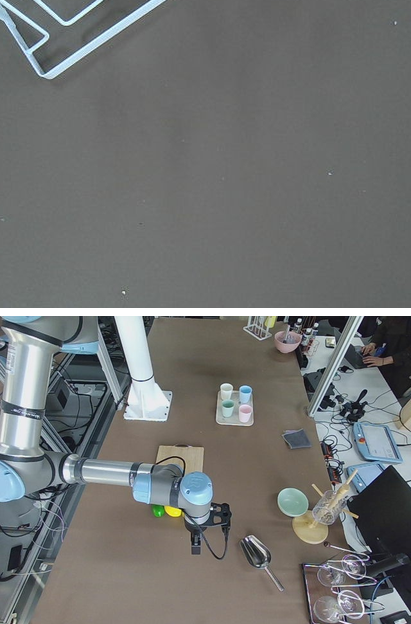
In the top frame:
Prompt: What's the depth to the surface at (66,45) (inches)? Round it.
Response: I'd estimate 16 inches.

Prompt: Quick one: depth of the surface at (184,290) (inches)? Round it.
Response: The camera is 15 inches from the surface at (184,290).

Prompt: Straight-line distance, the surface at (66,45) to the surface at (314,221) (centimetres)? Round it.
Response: Around 26 centimetres, point to point.

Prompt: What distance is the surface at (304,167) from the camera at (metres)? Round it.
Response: 0.38 metres.

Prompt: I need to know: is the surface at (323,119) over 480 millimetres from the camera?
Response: no

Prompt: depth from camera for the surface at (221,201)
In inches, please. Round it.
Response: It's 15 inches away.

